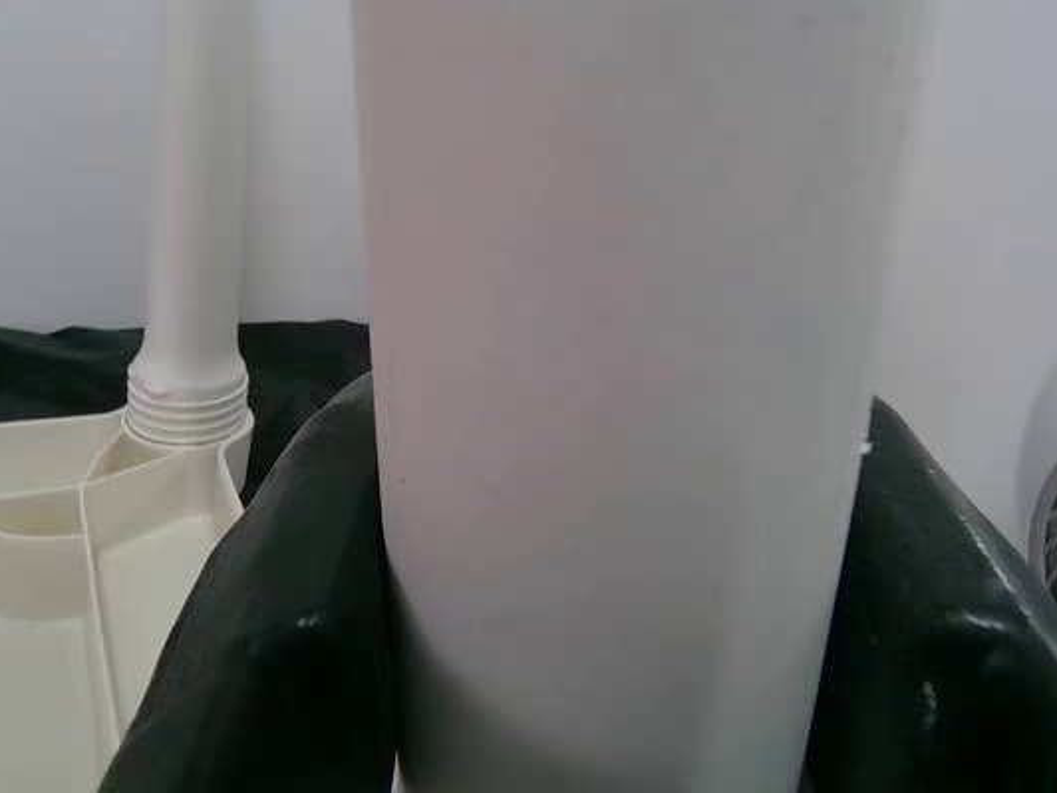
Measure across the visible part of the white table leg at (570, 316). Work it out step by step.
Physical size ≈ 3.5 cm
Edge pixels: (374, 316), (875, 316)
Apparent size = 875 - 374 = 501 px
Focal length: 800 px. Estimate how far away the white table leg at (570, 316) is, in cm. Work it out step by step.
Distance from the camera = focal length · physical size / apparent size = 800 · 3.5 / 501 = 5.6 cm
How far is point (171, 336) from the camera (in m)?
0.42
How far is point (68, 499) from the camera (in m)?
0.36
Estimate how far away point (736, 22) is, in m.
0.05
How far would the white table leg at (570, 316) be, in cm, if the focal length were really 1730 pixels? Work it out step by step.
Distance from the camera = focal length · physical size / apparent size = 1730 · 3.5 / 501 = 12.1 cm
